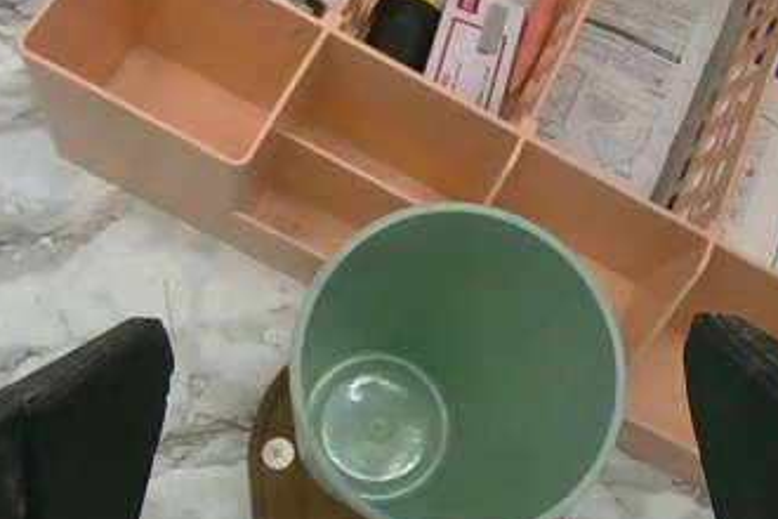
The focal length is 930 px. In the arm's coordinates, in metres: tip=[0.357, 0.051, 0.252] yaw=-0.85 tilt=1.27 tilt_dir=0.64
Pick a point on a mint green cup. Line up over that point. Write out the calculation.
Mint green cup: pixel (456, 350)
Going straight down, the gripper lands at: (305, 479)
Offset right in the image ≈ 0.046 m
Offset up in the image ≈ 0.041 m
Image right, in the arm's axes = (cos(yaw), sin(yaw)) = (cos(-0.85), sin(-0.85)) = (0.660, -0.751)
Image up, in the arm's axes = (-sin(yaw), cos(yaw)) = (0.751, 0.660)
Move = offset right × image right + offset up × image up = 0.046 × (0.660, -0.751) + 0.041 × (0.751, 0.660) = (0.061, -0.007) m
Goal = tip + move = (0.357, 0.051) + (0.061, -0.007) = (0.418, 0.044) m
Length of the move = √(0.061² + (-0.007)²) = 0.061 m
Lined up already (within 0.02 m)? 0.061 ≥ 0.02, so no
